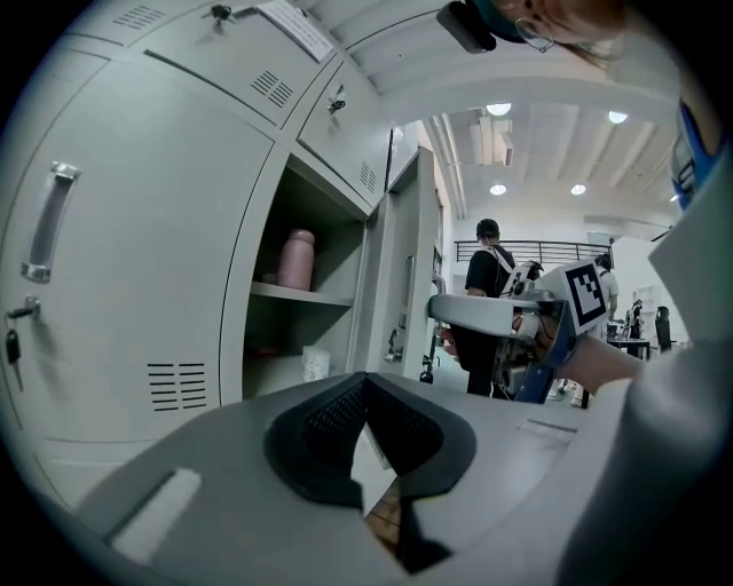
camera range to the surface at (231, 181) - 0.16 m
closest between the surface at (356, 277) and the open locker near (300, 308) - the surface at (356, 277)
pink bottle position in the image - (296, 260)
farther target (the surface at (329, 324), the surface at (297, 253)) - the surface at (329, 324)
